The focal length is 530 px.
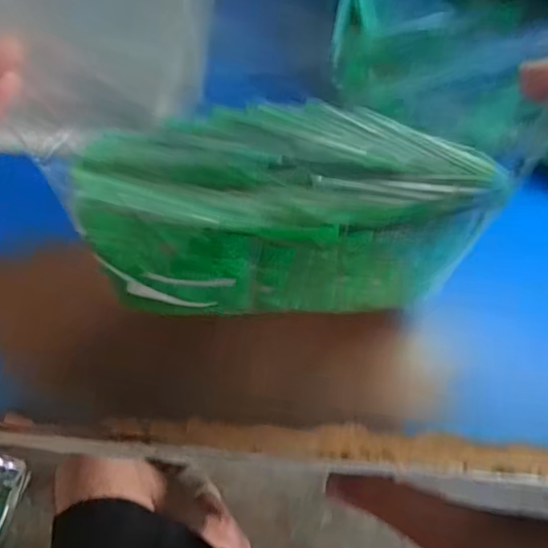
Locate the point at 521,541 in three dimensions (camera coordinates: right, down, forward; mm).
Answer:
(309, 334, 645)

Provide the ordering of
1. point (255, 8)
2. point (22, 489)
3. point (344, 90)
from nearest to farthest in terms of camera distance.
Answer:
point (344, 90), point (255, 8), point (22, 489)

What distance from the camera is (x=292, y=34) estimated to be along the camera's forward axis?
0.748m

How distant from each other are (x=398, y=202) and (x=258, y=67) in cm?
50.9

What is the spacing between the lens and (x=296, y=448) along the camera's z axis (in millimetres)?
429

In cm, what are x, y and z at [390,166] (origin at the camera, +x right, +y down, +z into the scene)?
(6.8, -6.3, 31.4)

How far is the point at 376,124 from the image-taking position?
320mm

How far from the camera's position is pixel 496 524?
67.3 cm

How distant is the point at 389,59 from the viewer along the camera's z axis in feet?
1.892

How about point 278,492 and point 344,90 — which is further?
point 278,492

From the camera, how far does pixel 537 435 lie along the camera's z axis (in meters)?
0.458

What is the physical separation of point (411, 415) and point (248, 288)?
0.191 m

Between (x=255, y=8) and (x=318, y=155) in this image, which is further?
(x=255, y=8)

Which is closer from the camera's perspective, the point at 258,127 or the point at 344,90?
the point at 258,127

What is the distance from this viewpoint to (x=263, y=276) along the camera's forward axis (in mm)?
344

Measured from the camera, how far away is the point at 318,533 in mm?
1056

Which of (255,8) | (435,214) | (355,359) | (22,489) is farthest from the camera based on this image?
(22,489)

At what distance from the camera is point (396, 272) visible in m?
0.355

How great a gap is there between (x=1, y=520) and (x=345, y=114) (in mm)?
1085

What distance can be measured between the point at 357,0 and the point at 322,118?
334mm

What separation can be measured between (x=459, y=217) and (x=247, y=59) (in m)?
0.520

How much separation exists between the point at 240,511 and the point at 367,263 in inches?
35.34

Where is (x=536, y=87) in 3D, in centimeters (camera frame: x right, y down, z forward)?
(13.2, -9.3, 26.9)
